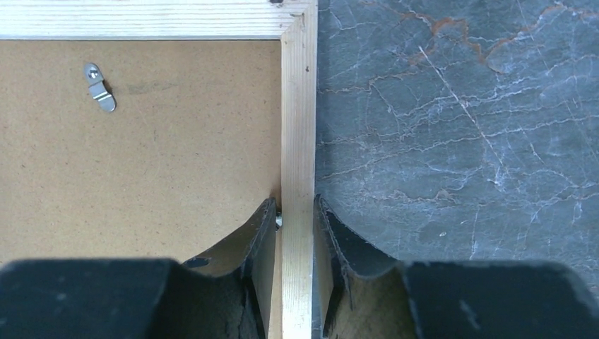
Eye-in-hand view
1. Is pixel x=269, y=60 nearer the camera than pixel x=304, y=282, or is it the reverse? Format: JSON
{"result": "pixel x=269, y=60"}
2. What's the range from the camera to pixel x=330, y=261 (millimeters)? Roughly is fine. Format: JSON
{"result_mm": 74}
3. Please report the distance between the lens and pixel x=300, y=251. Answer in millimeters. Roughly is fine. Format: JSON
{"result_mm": 161}
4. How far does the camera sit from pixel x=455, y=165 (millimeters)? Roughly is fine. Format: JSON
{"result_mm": 155}
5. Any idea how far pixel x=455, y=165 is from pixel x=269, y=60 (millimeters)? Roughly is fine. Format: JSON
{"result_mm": 106}
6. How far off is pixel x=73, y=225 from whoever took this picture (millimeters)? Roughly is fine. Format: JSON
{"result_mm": 162}
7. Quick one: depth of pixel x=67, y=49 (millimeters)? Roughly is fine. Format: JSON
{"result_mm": 142}
